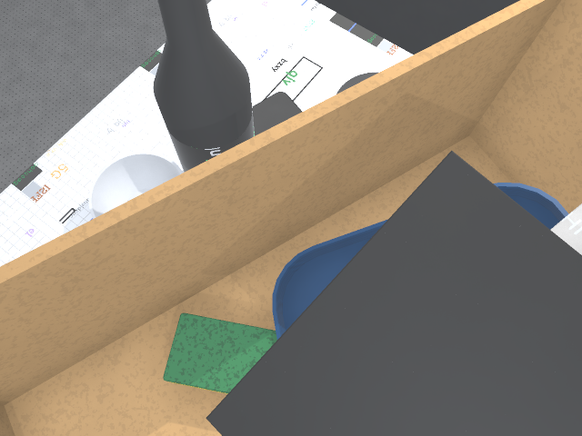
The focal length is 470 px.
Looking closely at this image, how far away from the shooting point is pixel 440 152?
1.853 feet

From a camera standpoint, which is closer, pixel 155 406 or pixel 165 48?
pixel 165 48

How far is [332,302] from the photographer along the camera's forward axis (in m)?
0.278

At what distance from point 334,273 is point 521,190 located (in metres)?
0.186

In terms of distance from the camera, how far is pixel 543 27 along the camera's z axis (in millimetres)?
415

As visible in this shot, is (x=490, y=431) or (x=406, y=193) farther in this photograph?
(x=406, y=193)

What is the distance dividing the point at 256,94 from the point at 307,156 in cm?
26.2

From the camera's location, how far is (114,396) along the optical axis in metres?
0.452

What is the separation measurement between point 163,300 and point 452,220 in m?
0.292

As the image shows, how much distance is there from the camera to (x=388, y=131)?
415 mm

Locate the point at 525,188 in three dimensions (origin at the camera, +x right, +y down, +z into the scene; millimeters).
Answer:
(205, -26, 412)

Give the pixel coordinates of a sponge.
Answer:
(215, 352)

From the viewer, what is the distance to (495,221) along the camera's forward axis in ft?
0.873

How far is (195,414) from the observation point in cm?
44.7

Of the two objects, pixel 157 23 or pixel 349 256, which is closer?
pixel 349 256

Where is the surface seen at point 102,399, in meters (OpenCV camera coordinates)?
(-0.181, 0.174, 0.451)

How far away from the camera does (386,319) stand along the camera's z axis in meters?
0.271

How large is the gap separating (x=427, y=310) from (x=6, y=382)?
36.1cm
